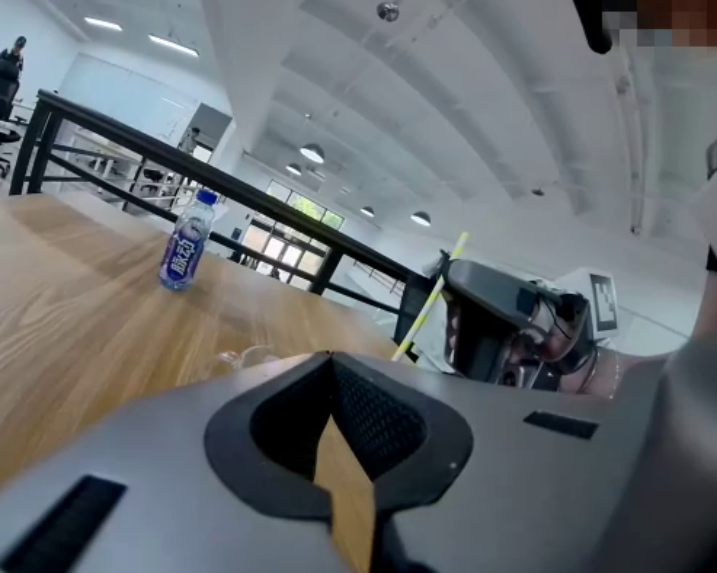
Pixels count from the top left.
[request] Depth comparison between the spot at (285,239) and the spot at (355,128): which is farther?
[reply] The spot at (285,239)
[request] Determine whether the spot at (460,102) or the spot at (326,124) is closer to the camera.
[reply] The spot at (460,102)
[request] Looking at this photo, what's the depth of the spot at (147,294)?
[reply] About 29cm
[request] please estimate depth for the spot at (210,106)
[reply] About 303cm
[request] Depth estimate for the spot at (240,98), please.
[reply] About 248cm
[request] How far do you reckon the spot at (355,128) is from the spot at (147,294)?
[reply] About 507cm
